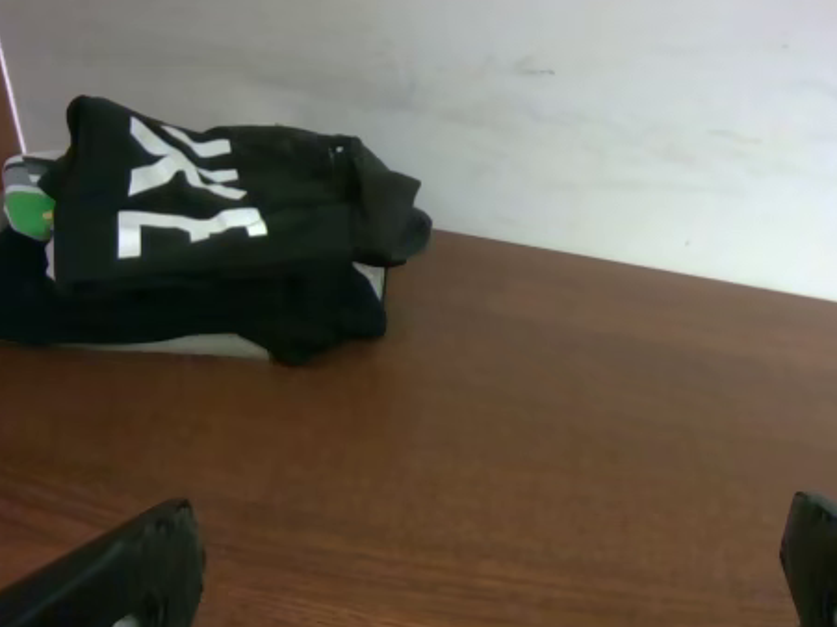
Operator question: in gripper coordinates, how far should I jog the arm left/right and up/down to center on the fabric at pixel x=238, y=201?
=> 174 millimetres left and 37 millimetres down
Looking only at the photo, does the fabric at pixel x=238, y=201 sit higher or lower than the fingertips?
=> higher
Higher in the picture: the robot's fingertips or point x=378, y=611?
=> the robot's fingertips
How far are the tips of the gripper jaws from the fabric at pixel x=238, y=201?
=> 371 millimetres
